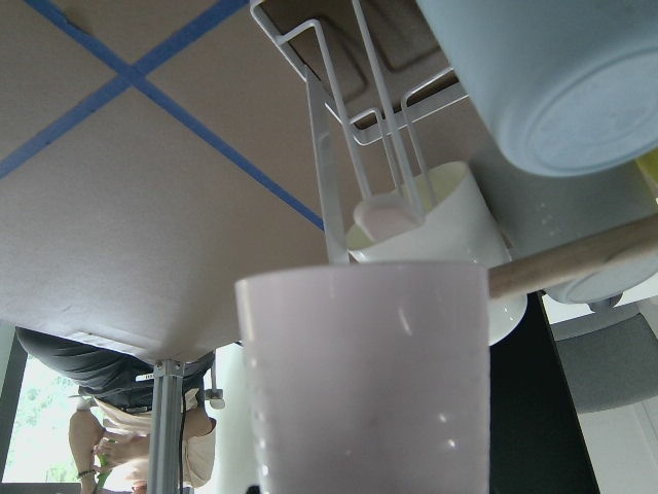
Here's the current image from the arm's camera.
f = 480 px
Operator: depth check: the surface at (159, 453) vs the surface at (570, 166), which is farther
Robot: The surface at (159, 453)
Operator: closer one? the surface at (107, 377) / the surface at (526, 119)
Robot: The surface at (526, 119)
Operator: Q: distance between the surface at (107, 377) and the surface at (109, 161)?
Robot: 151.5 cm
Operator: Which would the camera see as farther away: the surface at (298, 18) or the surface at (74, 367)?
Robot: The surface at (74, 367)
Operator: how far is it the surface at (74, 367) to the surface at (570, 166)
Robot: 166.8 cm
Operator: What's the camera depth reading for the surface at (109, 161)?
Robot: 34.4 cm
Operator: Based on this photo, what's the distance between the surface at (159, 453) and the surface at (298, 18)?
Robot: 60.5 cm
